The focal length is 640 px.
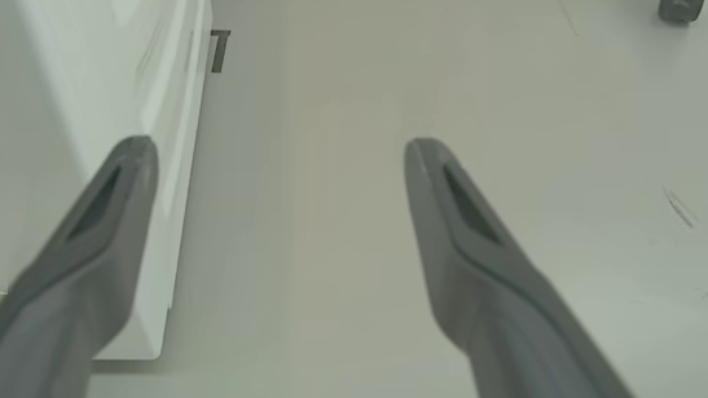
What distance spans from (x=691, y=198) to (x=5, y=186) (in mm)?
620

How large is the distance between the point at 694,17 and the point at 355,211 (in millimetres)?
532

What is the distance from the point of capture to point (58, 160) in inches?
11.62

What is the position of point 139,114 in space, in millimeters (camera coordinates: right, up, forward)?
(-143, 56, 400)

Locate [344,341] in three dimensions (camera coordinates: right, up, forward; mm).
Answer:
(-11, -116, 535)

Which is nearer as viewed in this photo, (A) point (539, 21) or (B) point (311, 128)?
(B) point (311, 128)

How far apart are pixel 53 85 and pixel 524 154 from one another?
1.725 feet

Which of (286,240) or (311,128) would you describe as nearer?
(286,240)

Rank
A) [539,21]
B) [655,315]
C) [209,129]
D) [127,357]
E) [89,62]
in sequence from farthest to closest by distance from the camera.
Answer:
1. [539,21]
2. [209,129]
3. [655,315]
4. [127,357]
5. [89,62]

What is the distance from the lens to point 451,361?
0.533 metres

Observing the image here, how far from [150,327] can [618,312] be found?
1.270 ft

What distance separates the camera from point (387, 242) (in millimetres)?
603

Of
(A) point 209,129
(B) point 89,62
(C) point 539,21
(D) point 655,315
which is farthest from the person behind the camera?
(C) point 539,21

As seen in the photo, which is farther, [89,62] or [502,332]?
[89,62]

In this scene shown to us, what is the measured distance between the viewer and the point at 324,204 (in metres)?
0.624

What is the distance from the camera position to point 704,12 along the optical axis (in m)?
0.880

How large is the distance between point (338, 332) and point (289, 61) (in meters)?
0.364

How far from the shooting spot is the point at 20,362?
6.4 cm

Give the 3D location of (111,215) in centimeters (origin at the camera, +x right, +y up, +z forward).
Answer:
(-3.4, -0.2, 8.5)

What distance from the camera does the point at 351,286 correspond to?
1.870ft

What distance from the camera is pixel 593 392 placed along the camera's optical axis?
0.072 metres

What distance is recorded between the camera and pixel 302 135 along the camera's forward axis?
2.240ft

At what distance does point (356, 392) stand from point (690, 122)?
48.8 cm
